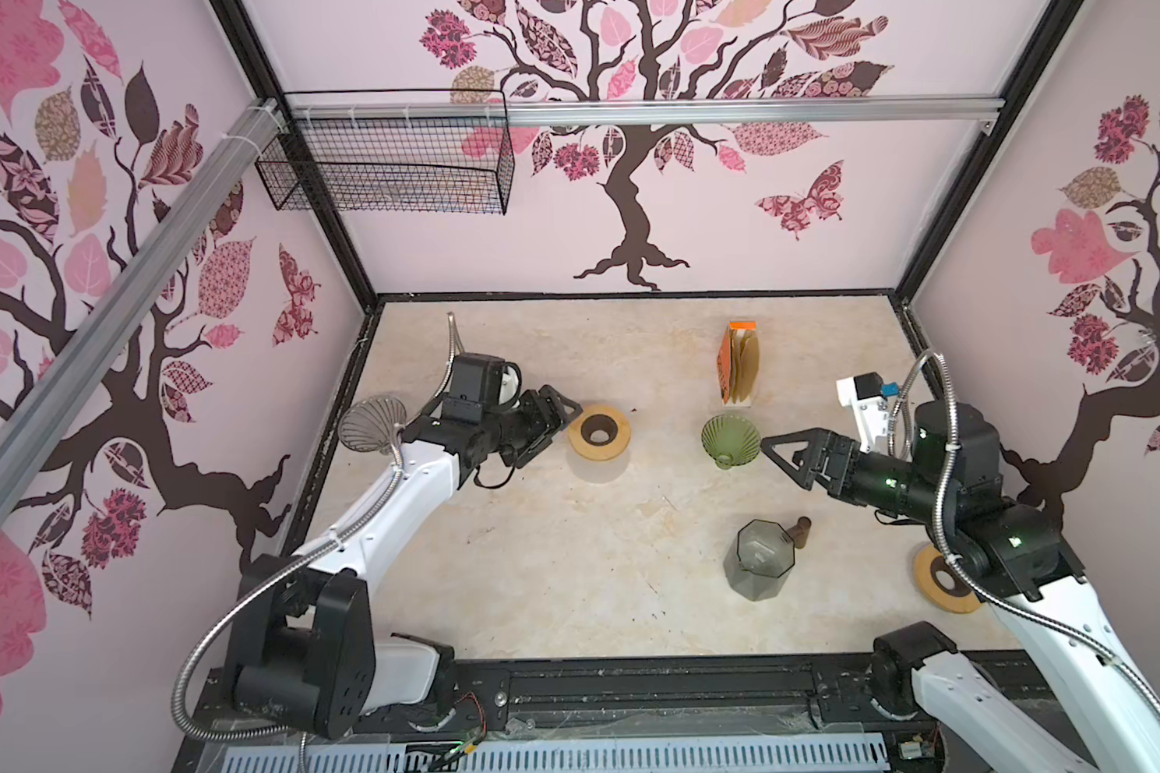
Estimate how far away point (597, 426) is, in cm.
91.0
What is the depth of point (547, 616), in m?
0.823
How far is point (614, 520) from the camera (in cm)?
91.6
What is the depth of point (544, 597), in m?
0.841
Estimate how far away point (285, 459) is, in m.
0.964
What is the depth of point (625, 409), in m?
1.053
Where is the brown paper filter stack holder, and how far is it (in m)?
(739, 347), 1.045 m
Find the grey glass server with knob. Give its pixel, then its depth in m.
(760, 558), 0.920 m
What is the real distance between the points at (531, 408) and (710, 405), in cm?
41.1
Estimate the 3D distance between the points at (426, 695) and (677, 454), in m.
0.524
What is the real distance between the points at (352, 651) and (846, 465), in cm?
48.3
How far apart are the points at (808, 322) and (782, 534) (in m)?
0.525
